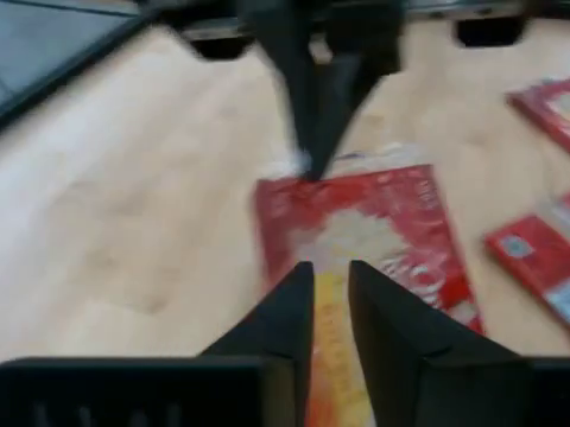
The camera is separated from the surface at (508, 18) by 18.2 cm.
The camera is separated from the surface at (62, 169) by 34.4 cm.
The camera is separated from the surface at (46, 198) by 31.9 cm.
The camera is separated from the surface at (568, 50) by 43.9 cm.
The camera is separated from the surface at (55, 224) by 29.8 cm.
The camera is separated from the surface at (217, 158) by 34.1 cm.
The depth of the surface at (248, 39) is 23.6 cm.
